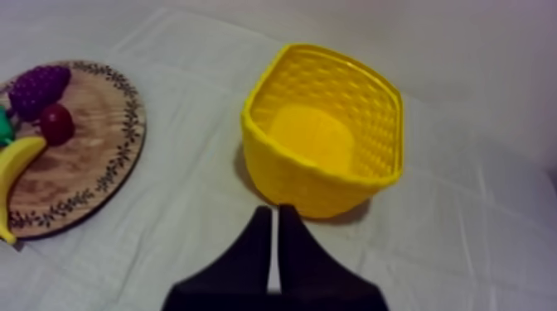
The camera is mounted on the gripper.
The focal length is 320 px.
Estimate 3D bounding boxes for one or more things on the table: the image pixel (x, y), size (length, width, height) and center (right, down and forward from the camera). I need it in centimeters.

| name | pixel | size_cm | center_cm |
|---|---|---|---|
| yellow basket | [322, 130] | [22.2, 18.2, 10.9] | [5.5, -3.2, 40.6] |

